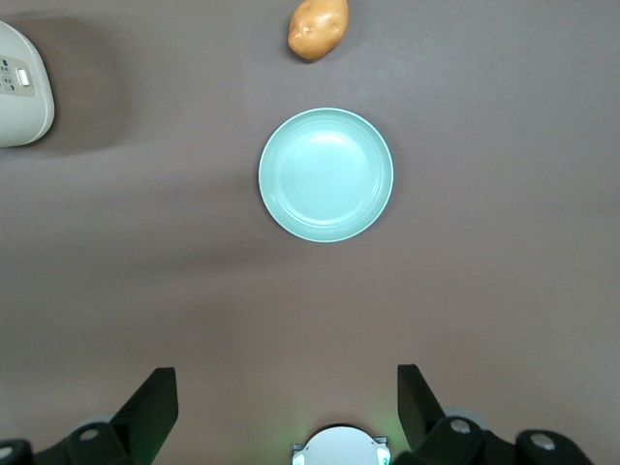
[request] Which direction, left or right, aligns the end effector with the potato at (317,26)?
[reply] right
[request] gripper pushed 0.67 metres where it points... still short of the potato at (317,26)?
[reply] No.
